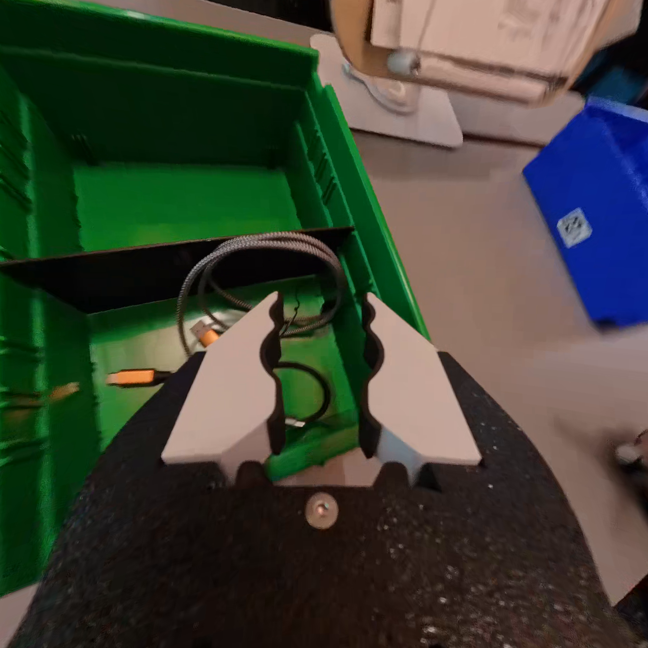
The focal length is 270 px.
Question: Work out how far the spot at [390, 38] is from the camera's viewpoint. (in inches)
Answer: around 9.1 in

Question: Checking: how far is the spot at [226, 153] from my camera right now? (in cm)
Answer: around 26.3 cm

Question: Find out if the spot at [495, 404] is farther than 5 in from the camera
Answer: no

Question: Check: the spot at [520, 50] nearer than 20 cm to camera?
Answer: no

